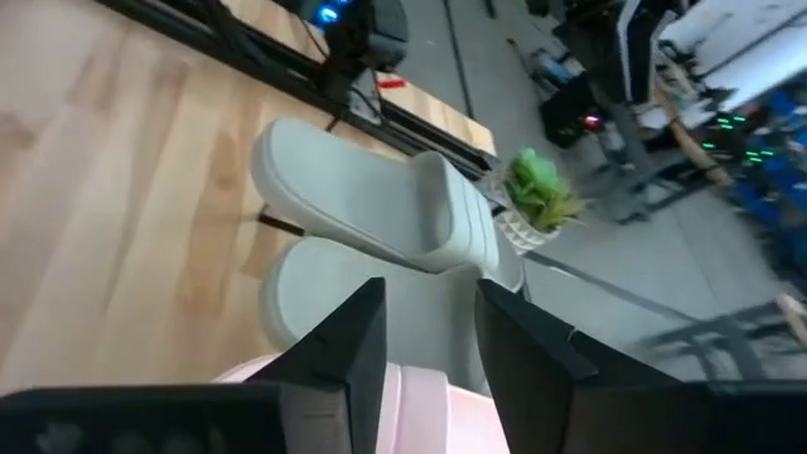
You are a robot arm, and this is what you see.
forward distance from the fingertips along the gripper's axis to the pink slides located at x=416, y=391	3 inches
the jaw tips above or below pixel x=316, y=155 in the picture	below
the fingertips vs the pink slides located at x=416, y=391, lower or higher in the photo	higher
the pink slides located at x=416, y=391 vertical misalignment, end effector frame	4 inches down
